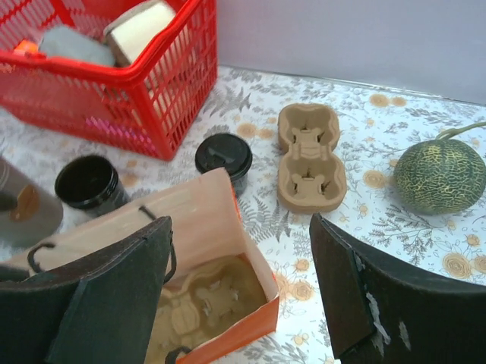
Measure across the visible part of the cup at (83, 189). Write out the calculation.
Actual span ≈ 8.7 cm
Opposite edges: (63, 200), (117, 173)
Span in the image = sqrt((117 - 63)^2 + (200 - 173)^2) = 60 px
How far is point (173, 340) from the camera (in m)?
0.37
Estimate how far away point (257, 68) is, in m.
0.73
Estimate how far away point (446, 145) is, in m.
0.42
